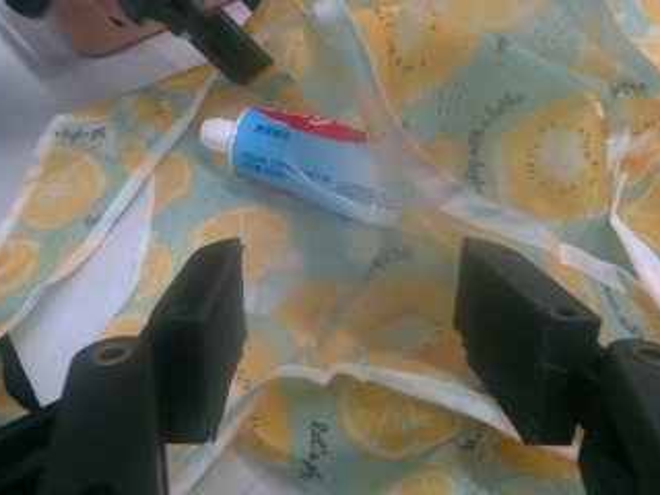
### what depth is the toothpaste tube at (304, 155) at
200 mm

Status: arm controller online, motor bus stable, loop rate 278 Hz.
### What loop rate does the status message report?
The reported loop rate is 278 Hz.

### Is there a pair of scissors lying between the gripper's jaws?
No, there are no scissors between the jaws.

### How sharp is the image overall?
Slightly blurry and grainy

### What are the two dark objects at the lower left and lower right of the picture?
Black gripper fingers

